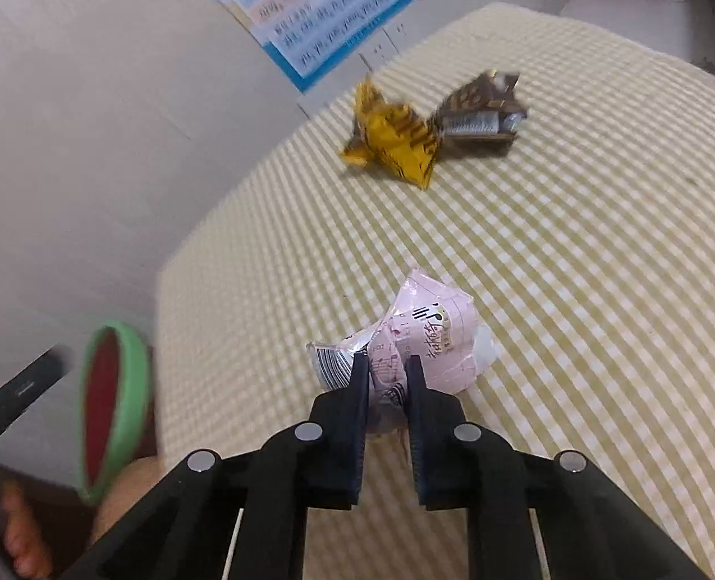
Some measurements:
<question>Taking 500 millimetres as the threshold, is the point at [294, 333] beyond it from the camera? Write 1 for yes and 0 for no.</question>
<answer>0</answer>
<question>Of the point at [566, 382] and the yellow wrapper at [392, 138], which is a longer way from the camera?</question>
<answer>the yellow wrapper at [392, 138]</answer>
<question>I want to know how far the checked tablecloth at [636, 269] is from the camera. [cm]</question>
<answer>around 12.4 centimetres</answer>
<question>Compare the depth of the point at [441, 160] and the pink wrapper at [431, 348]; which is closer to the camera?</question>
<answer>the pink wrapper at [431, 348]</answer>
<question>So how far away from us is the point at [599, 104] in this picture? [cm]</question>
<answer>around 16.6 centimetres</answer>
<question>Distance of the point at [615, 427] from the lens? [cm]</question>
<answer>around 10.5 centimetres</answer>
